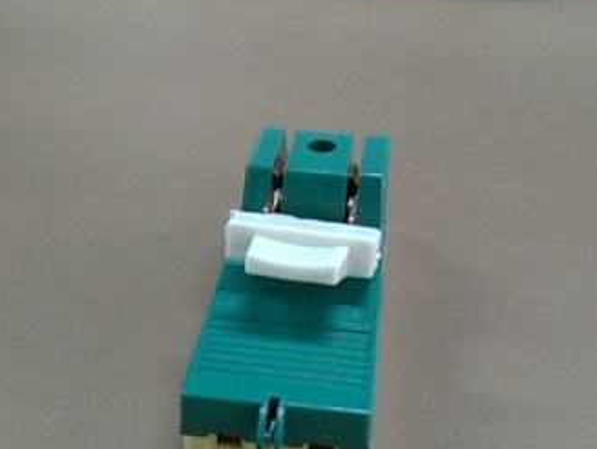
Q: how far away is the point at [15, 254] from the camera in this shot
Roughly is fine.
A: 10 inches
Q: If I'm looking through this camera, how far away is the point at [112, 389]? Roughly is fine.
A: 8 inches
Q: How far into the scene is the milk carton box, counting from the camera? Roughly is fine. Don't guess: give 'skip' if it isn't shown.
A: skip
Q: white block visible?
A: yes
